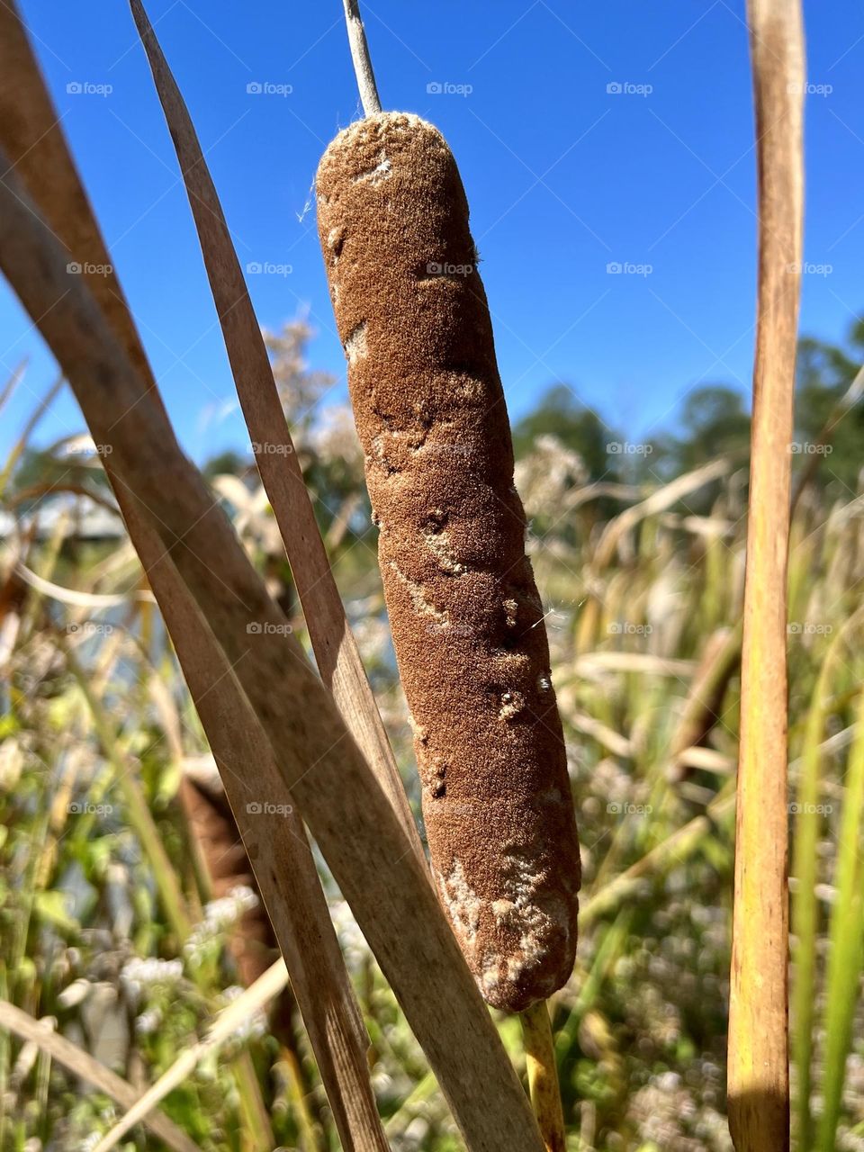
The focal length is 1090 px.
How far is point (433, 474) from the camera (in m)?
0.189
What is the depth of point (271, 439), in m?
0.187
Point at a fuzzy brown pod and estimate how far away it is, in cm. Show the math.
Pixel: (455, 548)
Opposite edges: (379, 120), (531, 998)
Size in pixels = sqrt((531 - 379)**2 + (998 - 120)**2) = 891 px
Real size ~ 15.5 cm
Distance = focal length * real size / size in pixels = 1090 * 15.5 / 891 = 19.0 cm
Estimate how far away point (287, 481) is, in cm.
18.9
